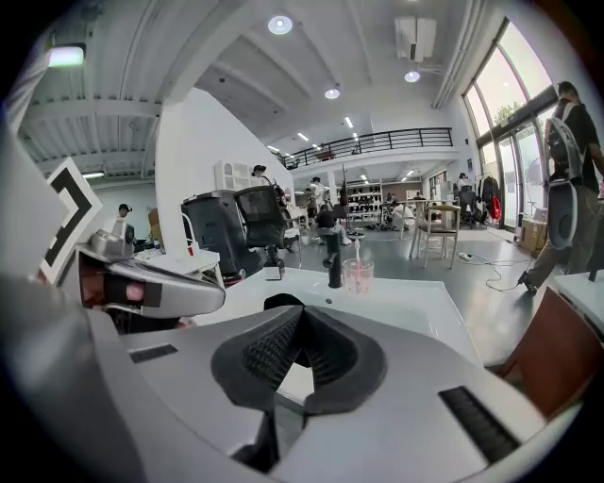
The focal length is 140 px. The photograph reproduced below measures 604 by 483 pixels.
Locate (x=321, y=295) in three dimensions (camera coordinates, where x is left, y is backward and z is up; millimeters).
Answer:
(-56, -432, -189)

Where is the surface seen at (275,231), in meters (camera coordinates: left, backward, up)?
(0.276, -1.358, 0.047)

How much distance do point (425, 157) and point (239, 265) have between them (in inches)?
240.44

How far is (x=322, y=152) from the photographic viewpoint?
5305 millimetres

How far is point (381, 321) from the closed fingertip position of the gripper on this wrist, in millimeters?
371

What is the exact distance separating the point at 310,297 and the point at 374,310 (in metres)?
0.199

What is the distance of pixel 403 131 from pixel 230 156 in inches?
219.05

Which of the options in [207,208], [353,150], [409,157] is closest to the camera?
[207,208]

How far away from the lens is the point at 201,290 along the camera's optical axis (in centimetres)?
10.4

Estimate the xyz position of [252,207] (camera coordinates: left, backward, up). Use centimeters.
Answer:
(50.5, -134.6, 29.0)

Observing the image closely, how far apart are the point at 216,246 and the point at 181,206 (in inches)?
27.29

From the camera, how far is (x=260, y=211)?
133.5 centimetres

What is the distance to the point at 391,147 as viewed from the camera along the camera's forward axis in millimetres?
4099

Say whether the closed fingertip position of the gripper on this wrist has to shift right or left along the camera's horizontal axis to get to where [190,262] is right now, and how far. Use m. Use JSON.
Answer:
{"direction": "left", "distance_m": 0.822}

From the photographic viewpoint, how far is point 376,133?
4.140m

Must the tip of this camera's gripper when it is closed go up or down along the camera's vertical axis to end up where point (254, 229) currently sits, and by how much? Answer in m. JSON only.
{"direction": "up", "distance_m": 0.126}

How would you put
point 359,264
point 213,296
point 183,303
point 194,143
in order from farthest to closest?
1. point 194,143
2. point 359,264
3. point 213,296
4. point 183,303

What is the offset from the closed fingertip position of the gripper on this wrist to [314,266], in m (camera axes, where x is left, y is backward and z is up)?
(-0.155, -1.788, -0.352)

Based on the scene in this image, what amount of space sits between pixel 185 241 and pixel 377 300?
82.78 inches

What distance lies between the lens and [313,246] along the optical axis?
283.0cm

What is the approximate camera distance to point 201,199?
131.4 centimetres

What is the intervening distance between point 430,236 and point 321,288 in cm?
147.7

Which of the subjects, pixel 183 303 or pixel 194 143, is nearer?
pixel 183 303

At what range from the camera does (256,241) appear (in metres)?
1.452

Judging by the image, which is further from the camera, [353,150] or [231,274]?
[353,150]

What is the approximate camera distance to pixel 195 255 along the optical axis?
99.1cm

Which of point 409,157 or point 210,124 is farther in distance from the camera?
point 409,157
